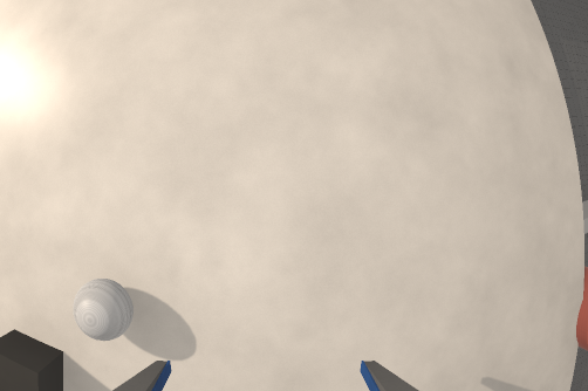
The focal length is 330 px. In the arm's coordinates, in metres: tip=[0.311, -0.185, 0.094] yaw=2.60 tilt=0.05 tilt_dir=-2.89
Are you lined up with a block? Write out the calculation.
Block: at (25, 374)
Spot straight below the gripper: (260, 300)
Offset right in the image ≈ -0.166 m
Offset up in the image ≈ -0.050 m
Image right, in the arm's axes = (cos(yaw), sin(yaw)) = (cos(2.60), sin(2.60)) = (-0.857, 0.516)
Image up, in the arm's axes = (-sin(yaw), cos(yaw)) = (-0.516, -0.857)
Move = offset right × image right + offset up × image up = -0.166 × (-0.857, 0.516) + (-0.050) × (-0.516, -0.857) = (0.168, -0.043) m
Target = tip + move = (0.311, -0.185) + (0.168, -0.043) = (0.479, -0.228) m
Distance to move = √(0.168² + (-0.043)²) = 0.173 m
Lined up (within 0.02 m)? 0.173 ≥ 0.02, so no
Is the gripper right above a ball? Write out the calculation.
Ball: at (103, 309)
Spot straight below the gripper: (260, 300)
Offset right in the image ≈ -0.092 m
Offset up in the image ≈ 0.003 m
Image right, in the arm's axes = (cos(yaw), sin(yaw)) = (cos(2.60), sin(2.60)) = (-0.857, 0.516)
Image up, in the arm's axes = (-sin(yaw), cos(yaw)) = (-0.516, -0.857)
Move = offset right × image right + offset up × image up = -0.092 × (-0.857, 0.516) + 0.003 × (-0.516, -0.857) = (0.077, -0.050) m
Target = tip + move = (0.311, -0.185) + (0.077, -0.050) = (0.388, -0.235) m
Distance to move = √(0.077² + (-0.050)²) = 0.092 m
Lined up (within 0.02 m)? 0.092 ≥ 0.02, so no
